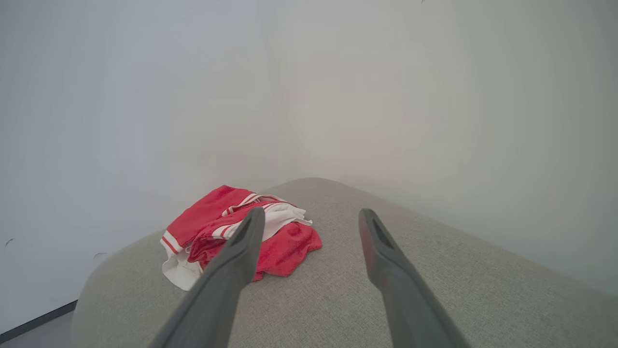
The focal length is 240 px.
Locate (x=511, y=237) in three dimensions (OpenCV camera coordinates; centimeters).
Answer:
(35.6, 11.2, 40.4)

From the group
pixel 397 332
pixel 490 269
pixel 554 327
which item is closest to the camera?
pixel 397 332

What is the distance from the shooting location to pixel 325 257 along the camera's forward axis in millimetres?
323

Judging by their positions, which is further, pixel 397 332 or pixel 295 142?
pixel 295 142

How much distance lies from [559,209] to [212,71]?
0.924 m

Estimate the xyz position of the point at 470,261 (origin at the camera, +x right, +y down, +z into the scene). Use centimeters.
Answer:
(21.4, 11.6, 30.7)

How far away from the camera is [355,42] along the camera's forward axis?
537 millimetres

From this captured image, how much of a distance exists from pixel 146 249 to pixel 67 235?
582mm

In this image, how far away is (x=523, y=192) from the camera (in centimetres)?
37.4

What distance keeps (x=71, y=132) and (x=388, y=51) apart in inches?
33.67

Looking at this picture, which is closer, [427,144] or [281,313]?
[281,313]

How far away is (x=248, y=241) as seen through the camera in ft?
0.284

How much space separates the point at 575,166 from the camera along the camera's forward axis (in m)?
0.315

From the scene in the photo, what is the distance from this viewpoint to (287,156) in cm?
99.5

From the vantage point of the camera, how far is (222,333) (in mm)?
67

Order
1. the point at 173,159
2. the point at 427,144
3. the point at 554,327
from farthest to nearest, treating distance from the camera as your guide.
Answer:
the point at 173,159
the point at 427,144
the point at 554,327

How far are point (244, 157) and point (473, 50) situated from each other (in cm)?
79.3

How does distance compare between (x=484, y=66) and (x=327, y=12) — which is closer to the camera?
(x=484, y=66)

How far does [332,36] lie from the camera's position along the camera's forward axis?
59.0 centimetres

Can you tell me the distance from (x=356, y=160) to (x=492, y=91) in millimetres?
348

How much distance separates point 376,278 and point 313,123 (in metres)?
0.719

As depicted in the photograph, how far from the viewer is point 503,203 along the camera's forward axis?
15.78 inches

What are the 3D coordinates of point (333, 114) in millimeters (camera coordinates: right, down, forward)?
(73, -167, 676)
